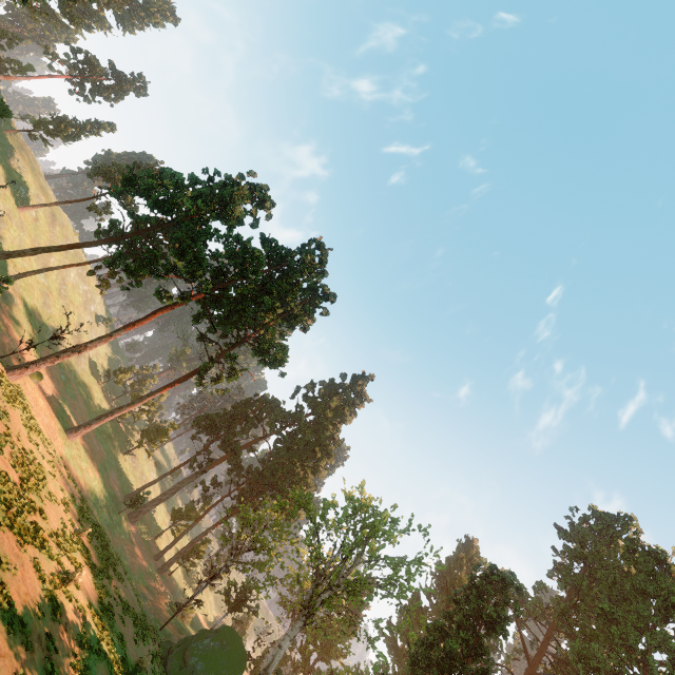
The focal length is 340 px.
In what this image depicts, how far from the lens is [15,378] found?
27703mm

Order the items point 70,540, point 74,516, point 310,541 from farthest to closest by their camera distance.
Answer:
point 310,541
point 74,516
point 70,540

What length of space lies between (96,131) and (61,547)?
238ft

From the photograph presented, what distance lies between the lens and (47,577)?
47.3 ft

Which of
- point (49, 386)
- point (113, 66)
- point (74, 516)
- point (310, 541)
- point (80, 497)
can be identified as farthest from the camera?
point (113, 66)

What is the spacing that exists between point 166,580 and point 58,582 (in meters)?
34.3

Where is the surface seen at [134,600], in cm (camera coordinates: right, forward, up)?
(-1538, 2556, -1993)

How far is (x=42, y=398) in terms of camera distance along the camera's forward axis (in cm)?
3322

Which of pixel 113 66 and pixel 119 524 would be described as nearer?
pixel 119 524

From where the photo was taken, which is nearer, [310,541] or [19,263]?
[310,541]

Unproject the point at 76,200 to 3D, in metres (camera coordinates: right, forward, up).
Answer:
(-42.59, 55.06, 22.28)

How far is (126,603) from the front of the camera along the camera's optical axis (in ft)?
74.1

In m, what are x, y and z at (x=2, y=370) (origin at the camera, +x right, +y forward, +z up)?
(-26.23, 26.44, -2.60)

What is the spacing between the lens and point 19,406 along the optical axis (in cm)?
2472

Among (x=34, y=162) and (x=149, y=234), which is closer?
(x=149, y=234)

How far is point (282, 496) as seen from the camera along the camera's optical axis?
4969 cm

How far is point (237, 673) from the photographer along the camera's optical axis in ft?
88.3

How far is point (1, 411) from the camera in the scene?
65.7 feet

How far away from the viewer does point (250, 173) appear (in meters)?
40.2

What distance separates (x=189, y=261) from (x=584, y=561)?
6826 cm

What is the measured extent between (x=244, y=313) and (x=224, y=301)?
362 centimetres

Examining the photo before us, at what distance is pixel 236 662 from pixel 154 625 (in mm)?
7905

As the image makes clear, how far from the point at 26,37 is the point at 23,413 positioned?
9998 centimetres
